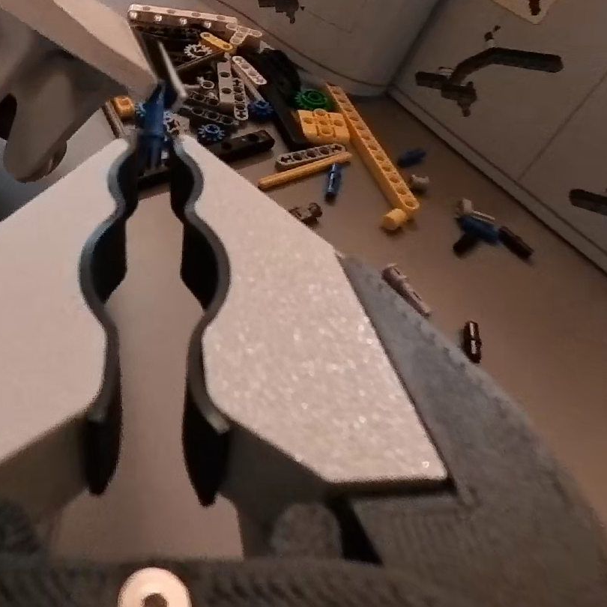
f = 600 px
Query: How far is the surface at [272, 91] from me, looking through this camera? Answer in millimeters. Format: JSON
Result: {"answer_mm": 321}
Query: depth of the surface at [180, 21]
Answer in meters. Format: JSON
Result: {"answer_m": 0.352}
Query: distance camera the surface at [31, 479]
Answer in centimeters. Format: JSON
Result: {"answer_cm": 6.6}
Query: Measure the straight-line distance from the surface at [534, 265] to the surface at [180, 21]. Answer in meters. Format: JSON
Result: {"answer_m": 0.240}
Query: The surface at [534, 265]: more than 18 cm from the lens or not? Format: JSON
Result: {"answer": true}
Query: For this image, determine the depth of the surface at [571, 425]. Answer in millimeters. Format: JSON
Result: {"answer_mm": 248}
